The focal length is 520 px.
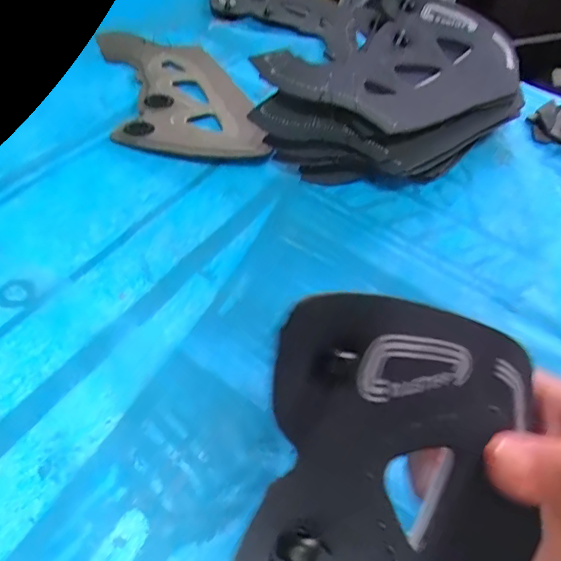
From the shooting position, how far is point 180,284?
1.013 ft

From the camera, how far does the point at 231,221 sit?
349mm

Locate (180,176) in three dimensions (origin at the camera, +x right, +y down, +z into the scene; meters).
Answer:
(-0.071, -0.074, 0.373)

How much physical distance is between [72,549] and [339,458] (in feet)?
0.48

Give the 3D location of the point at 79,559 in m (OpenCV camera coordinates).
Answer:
(-0.080, 0.111, 0.208)

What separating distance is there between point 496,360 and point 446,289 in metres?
0.16

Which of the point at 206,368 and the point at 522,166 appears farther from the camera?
the point at 522,166

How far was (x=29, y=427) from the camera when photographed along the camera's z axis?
24.6cm

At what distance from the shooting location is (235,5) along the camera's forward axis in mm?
546

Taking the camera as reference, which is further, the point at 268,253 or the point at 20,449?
the point at 268,253

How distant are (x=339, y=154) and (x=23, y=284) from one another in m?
0.22

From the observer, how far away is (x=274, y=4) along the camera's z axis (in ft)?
1.87

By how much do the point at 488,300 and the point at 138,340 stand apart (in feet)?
0.68

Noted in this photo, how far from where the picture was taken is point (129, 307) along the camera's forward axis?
0.970 feet

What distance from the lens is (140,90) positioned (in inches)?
17.31

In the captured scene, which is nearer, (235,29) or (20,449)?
(20,449)

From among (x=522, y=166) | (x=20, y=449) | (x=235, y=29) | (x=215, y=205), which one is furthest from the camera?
(x=235, y=29)

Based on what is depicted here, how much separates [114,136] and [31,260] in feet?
0.42

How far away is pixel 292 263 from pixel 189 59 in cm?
26.0

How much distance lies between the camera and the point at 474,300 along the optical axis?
321mm

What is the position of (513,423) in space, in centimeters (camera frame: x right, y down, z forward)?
(7.6, 4.7, 17.1)

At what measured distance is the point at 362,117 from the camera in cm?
34.2

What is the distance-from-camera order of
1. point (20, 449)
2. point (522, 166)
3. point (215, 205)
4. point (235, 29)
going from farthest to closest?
point (235, 29) > point (522, 166) > point (215, 205) > point (20, 449)
